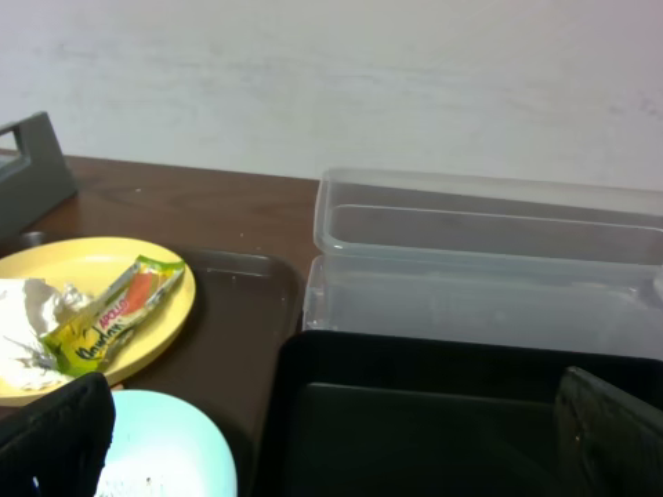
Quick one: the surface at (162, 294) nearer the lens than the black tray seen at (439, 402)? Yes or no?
No.
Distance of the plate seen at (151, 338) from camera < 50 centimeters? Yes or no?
Yes.
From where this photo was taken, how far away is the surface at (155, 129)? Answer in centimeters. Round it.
About 60 centimeters.
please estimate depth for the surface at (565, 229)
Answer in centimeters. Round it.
About 40 centimeters.
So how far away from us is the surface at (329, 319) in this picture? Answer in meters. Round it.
About 0.33 meters.
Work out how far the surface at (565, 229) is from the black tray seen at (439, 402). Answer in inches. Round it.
About 8 inches.
